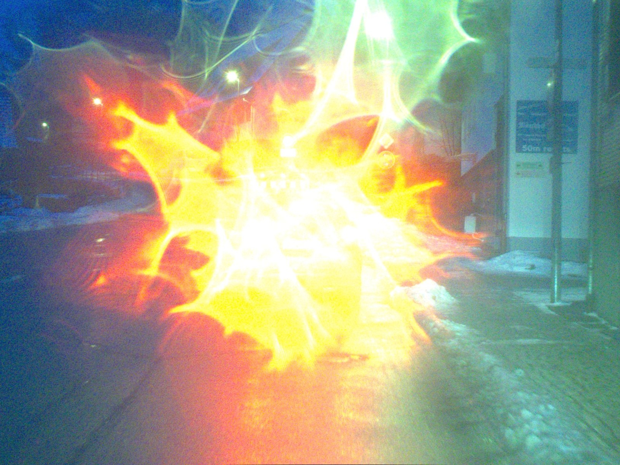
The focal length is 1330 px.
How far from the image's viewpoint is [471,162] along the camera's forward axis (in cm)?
4381

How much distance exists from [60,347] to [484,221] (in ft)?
69.7

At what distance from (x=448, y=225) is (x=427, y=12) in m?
17.8

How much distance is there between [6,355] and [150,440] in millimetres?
4783

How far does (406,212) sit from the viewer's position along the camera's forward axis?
4211 cm

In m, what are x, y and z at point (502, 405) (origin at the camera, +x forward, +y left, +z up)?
(9.82, -1.42, -1.27)

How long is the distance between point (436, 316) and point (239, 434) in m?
8.00

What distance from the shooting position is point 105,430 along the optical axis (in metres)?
9.07

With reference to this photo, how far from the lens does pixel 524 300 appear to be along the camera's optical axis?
1828 cm

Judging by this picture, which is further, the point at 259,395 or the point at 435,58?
the point at 435,58

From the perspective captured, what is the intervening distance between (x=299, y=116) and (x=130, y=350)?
4127 cm

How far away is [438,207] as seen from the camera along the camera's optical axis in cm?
3690

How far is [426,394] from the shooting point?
10.6 metres

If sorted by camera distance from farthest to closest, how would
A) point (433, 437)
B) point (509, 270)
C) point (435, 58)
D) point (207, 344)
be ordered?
point (435, 58), point (509, 270), point (207, 344), point (433, 437)

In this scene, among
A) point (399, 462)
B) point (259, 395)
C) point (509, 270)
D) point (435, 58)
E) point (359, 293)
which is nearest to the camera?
point (399, 462)

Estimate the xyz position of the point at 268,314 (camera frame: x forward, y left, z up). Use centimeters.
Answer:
(1730, 54, -106)

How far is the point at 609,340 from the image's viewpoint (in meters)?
13.5

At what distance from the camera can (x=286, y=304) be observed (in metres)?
17.5

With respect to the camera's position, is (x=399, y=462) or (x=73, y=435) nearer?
(x=399, y=462)

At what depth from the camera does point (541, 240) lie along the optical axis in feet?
86.3

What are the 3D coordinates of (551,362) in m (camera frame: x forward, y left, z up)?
(11.70, -2.13, -1.14)

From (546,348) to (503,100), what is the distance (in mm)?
19167

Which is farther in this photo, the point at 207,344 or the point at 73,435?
the point at 207,344
